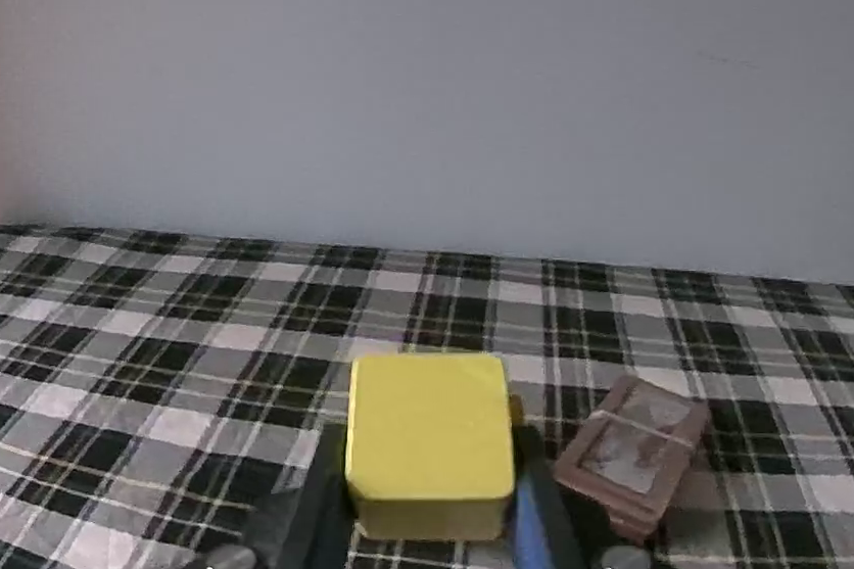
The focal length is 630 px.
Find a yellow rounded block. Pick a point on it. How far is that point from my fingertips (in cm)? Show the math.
Where the fingertips would meet: at (426, 448), depth ~ 13.1 cm
Yellow rounded block: at (429, 443), depth ~ 10.6 cm
Forward = object depth - fingertip depth = 10.6 - 13.1 = -2.5 cm
Right of the fingertips ~ 0.1 cm
Down from the fingertips ~ -0.7 cm
Distance = sqrt(forward**2 + right**2 + down**2) = sqrt((-2.5)**2 + 0.1**2 + (-0.7)**2) = 2.6 cm
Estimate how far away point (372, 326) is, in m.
0.318
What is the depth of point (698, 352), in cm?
30.0
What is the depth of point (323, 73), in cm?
35.5
